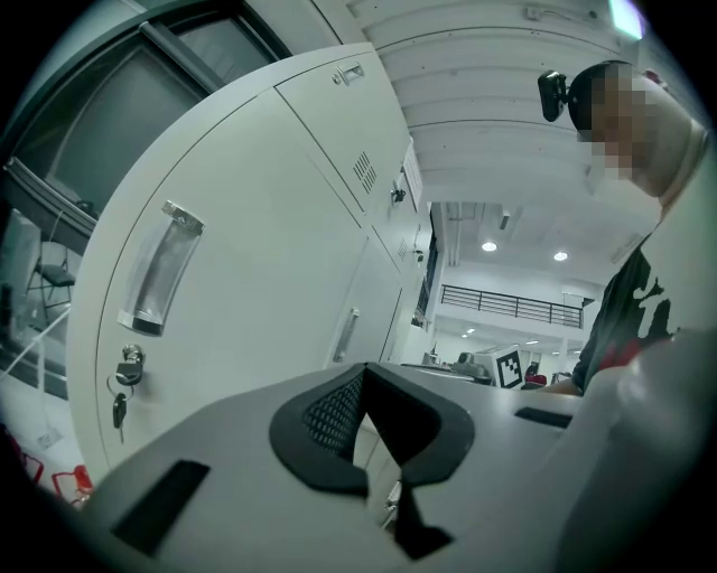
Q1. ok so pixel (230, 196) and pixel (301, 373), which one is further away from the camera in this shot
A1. Pixel (301, 373) is further.

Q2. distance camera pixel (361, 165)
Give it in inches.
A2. Roughly 11.4 inches.

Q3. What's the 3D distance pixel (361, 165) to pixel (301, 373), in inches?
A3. Roughly 15.3 inches.

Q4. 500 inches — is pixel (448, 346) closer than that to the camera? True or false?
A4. True.

